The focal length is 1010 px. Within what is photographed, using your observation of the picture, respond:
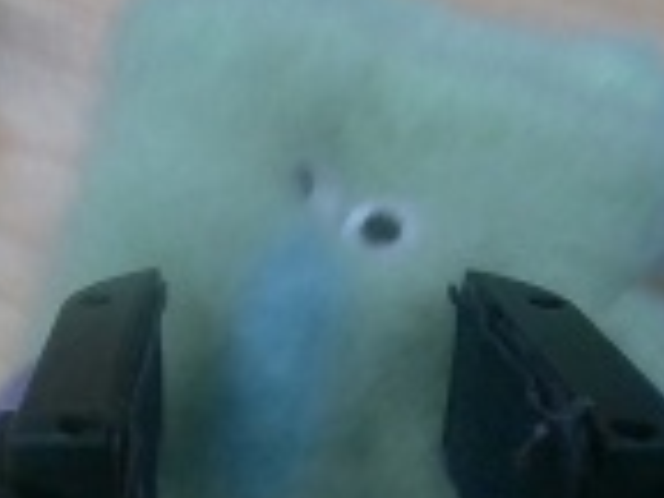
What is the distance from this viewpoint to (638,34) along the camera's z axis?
0.507ft

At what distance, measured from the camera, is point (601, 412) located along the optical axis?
0.243ft

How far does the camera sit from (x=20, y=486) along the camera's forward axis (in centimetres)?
6.8

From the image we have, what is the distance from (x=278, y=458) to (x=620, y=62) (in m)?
0.060

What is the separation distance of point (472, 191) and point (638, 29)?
64mm

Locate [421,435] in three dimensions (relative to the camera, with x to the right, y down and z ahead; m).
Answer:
(0.008, 0.018, 0.097)

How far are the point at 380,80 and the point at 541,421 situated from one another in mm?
56

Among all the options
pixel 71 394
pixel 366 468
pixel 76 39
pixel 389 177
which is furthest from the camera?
pixel 76 39

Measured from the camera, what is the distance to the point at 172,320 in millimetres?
97

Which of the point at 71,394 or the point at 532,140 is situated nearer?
the point at 71,394

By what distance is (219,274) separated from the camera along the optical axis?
4.01 inches

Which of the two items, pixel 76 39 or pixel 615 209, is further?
pixel 76 39

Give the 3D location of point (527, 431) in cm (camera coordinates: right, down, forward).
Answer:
(1.5, 1.4, 8.0)

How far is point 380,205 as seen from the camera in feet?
0.377

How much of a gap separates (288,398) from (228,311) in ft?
0.035

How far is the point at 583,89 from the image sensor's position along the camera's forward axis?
0.368 feet

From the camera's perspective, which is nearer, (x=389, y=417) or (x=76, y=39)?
(x=389, y=417)

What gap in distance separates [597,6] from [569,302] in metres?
0.078

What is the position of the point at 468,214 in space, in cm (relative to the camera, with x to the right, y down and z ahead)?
(1.3, -0.3, 10.3)

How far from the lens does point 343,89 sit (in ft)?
0.398

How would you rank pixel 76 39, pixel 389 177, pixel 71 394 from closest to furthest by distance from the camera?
pixel 71 394, pixel 389 177, pixel 76 39

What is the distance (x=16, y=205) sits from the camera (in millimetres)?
137

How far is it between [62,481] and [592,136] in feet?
0.212
